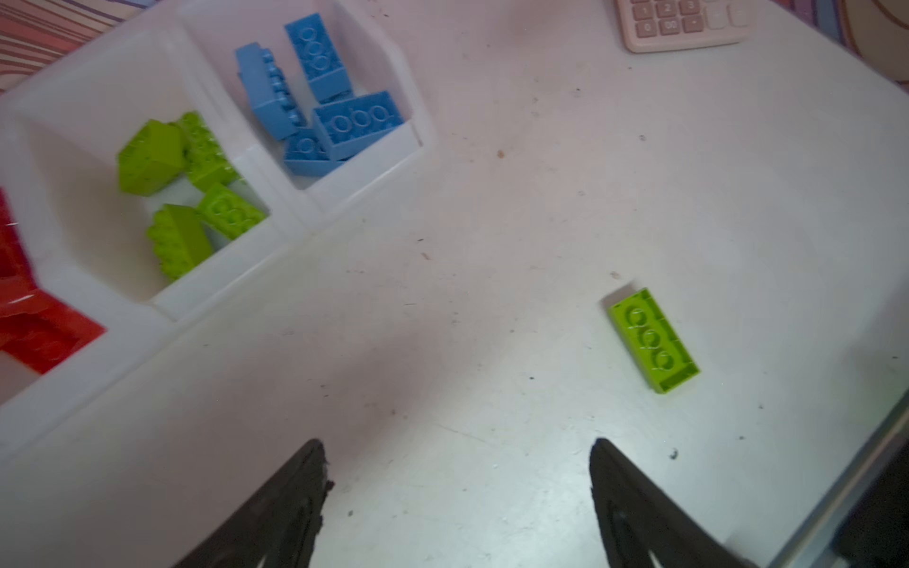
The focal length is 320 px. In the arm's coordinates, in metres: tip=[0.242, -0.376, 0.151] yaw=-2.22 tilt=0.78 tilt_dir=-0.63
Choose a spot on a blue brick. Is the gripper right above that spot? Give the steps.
Blue brick: at (272, 103)
Spot straight below the gripper: (457, 420)
Offset right in the picture ≈ -0.134 m
Offset up in the picture ≈ 0.206 m
Picture right, in the arm's axes = (cos(yaw), sin(yaw)) = (cos(-2.22), sin(-2.22)) = (-0.605, -0.797)
Picture up, in the arm's axes = (-sin(yaw), cos(yaw)) = (0.797, -0.605)
Move = offset right × picture right + offset up × picture up = -0.134 × (-0.605, -0.797) + 0.206 × (0.797, -0.605) = (0.245, -0.018) m
Goal = tip + move = (0.242, -0.376) + (0.245, -0.018) = (0.487, -0.394) m
Length of the move = √(0.245² + (-0.018)²) = 0.246 m
Lined up (within 0.02 m)? 0.246 ≥ 0.02, so no
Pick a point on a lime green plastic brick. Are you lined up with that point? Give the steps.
Lime green plastic brick: at (658, 350)
Spot straight below the gripper: (457, 420)
Offset right in the picture ≈ 0.145 m
Offset up in the picture ≈ 0.044 m
Picture right, in the arm's axes = (cos(yaw), sin(yaw)) = (cos(-2.22), sin(-2.22)) = (-0.605, -0.797)
Picture up, in the arm's axes = (-sin(yaw), cos(yaw)) = (0.797, -0.605)
Move = offset right × picture right + offset up × picture up = 0.145 × (-0.605, -0.797) + 0.044 × (0.797, -0.605) = (-0.053, -0.142) m
Goal = tip + move = (0.242, -0.376) + (-0.053, -0.142) = (0.189, -0.518) m
Length of the move = √((-0.053)² + (-0.142)²) = 0.152 m
Lined up (within 0.02 m)? 0.152 ≥ 0.02, so no
